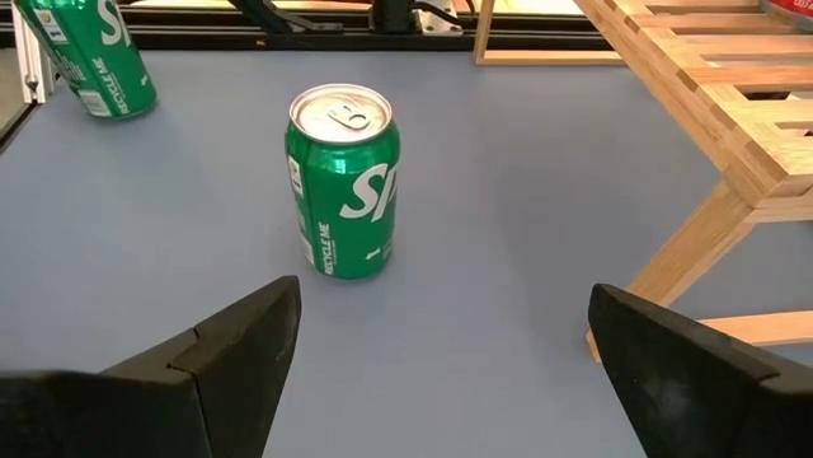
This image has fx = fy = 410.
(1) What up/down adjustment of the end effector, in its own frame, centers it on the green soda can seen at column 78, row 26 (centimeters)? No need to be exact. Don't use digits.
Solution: Up by nine centimetres
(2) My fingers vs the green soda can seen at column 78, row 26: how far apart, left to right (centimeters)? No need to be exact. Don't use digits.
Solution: Left by twenty-seven centimetres
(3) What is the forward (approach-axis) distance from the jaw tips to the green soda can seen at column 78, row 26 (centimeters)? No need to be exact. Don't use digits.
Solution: Twenty-six centimetres
